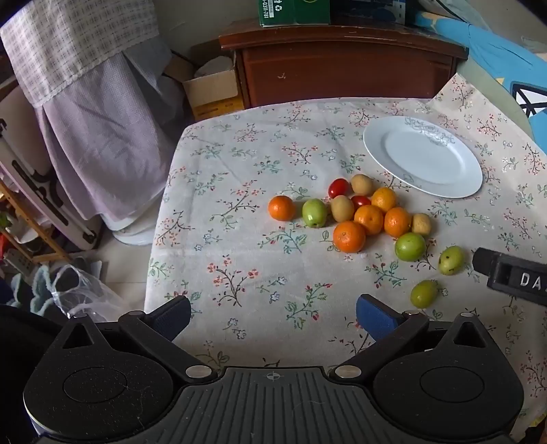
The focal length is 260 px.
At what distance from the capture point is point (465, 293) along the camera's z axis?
8.16 inches

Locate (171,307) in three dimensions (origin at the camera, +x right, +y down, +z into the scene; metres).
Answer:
(-0.051, 0.035, 0.117)

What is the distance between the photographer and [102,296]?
0.48 m

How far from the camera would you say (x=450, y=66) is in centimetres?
35.2

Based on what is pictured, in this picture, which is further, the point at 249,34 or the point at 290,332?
the point at 249,34

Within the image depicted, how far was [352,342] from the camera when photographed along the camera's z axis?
0.20 meters

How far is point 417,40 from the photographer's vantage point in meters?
0.31

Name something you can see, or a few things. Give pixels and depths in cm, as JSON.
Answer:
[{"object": "oranges", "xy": [369, 219], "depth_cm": 25.2}]

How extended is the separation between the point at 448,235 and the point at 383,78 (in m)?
0.34

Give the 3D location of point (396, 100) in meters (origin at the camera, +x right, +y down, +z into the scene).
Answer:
(0.254, -0.282, 0.433)

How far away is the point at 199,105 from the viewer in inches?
21.05

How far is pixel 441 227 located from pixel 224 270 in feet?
0.84

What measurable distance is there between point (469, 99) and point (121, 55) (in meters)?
0.71

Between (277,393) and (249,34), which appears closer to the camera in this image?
(277,393)

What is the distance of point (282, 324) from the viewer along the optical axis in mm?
219

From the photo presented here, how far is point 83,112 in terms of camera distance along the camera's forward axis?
38.1cm

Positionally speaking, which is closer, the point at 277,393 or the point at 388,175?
the point at 277,393

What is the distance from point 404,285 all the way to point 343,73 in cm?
38.9
